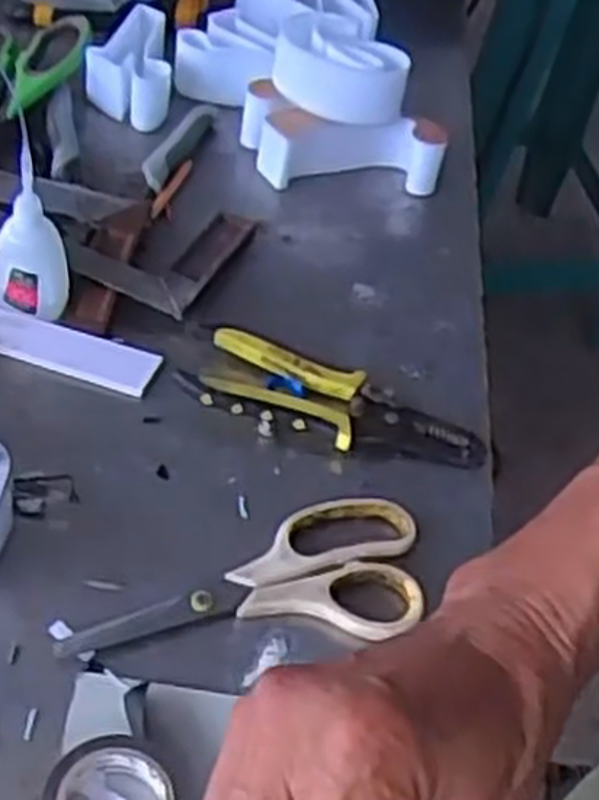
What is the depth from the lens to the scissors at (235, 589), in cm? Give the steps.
Edge pixels: (60, 638), (420, 618)
True size across the line of sight: about 17.9 cm
Apparent size = sqrt((420 - 60)^2 + (638 - 618)^2) = 361 px
Focal length: about 1110 px
Distance from the camera = focal length * true size / apparent size = 1110 * 17.9 / 361 = 55.0 cm
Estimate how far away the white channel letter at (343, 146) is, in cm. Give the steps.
Edge pixels: (240, 127), (438, 177)
True size across the line of sight: about 14.1 cm
Apparent size = sqrt((438 - 240)^2 + (177 - 127)^2) = 204 px
Distance from the camera = focal length * true size / apparent size = 1110 * 14.1 / 204 = 76.7 cm
